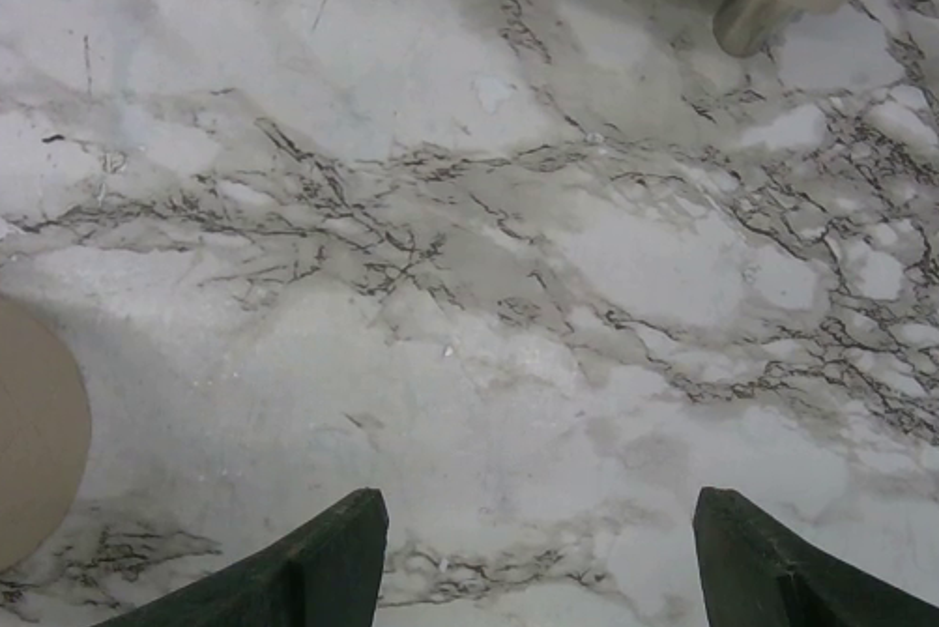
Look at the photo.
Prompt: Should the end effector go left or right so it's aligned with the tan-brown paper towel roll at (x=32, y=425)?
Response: The tan-brown paper towel roll at (x=32, y=425)? left.

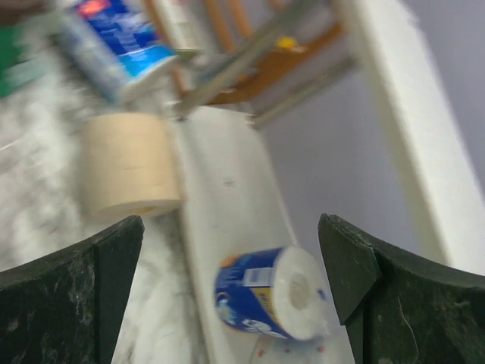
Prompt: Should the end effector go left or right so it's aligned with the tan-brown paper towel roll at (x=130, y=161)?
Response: The tan-brown paper towel roll at (x=130, y=161)? left.

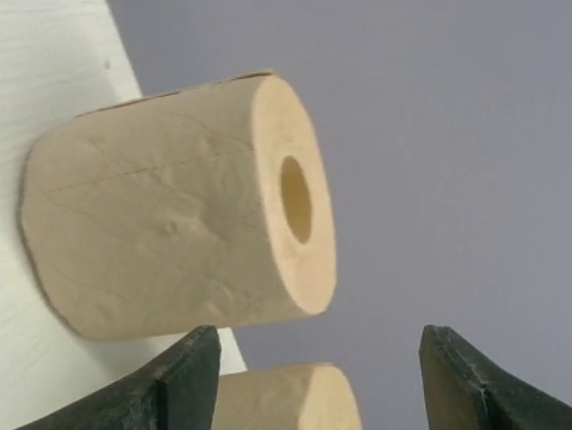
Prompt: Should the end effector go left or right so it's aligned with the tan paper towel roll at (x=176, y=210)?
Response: The tan paper towel roll at (x=176, y=210)? left.

